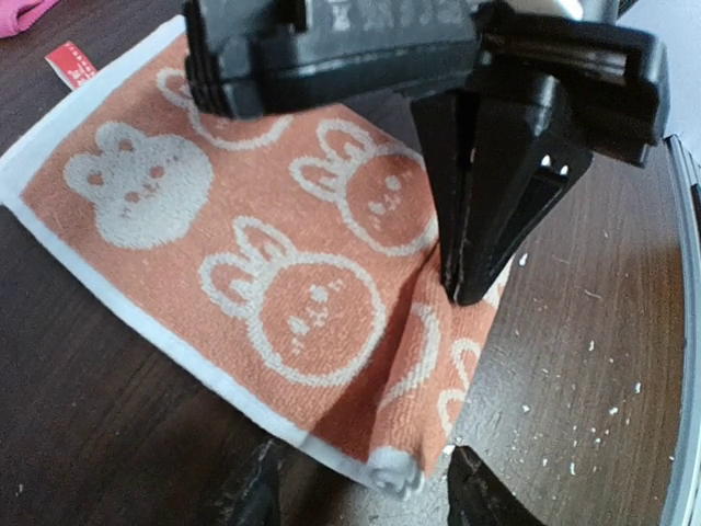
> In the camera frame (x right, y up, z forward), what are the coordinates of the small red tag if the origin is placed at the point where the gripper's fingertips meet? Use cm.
(-13.9, 15.1, 3.2)
